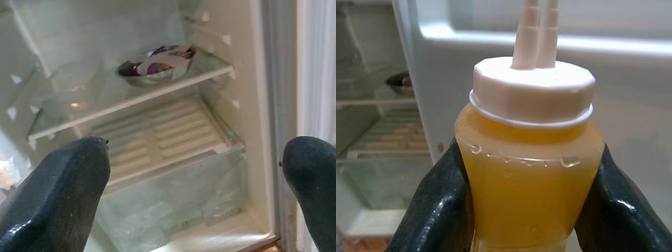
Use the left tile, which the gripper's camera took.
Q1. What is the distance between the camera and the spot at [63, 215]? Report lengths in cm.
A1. about 6.6 centimeters

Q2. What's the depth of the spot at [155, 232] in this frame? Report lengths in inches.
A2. about 26.4 inches

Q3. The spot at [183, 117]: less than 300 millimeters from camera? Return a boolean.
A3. false

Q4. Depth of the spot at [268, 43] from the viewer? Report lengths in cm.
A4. about 38.4 centimeters

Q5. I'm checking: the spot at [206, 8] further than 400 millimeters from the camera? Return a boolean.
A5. true

